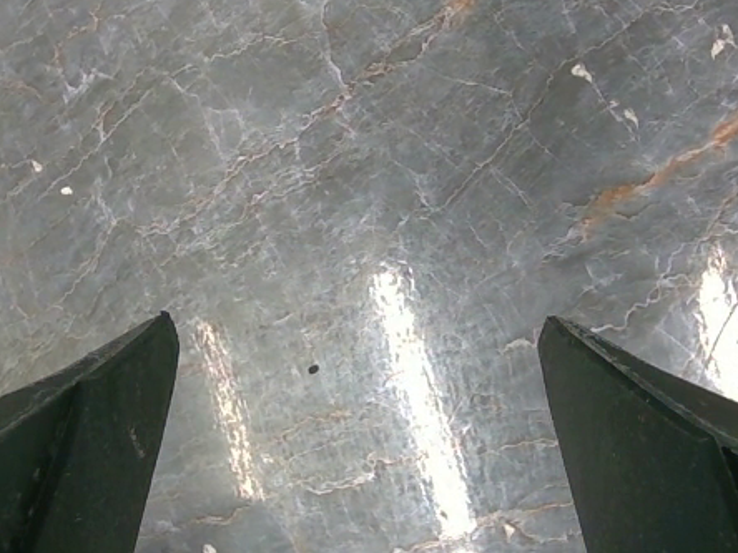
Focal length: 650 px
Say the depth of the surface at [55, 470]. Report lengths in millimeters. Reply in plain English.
The surface at [55, 470] appears at a camera distance of 97 mm.
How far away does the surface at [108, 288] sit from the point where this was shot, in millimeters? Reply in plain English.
From where the picture was taken, the surface at [108, 288] is about 344 mm away.
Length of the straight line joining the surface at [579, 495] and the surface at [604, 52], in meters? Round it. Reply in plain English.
A string stretched from the surface at [579, 495] to the surface at [604, 52] would measure 0.17 m.
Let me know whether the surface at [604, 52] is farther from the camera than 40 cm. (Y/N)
N
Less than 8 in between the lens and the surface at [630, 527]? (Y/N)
Y
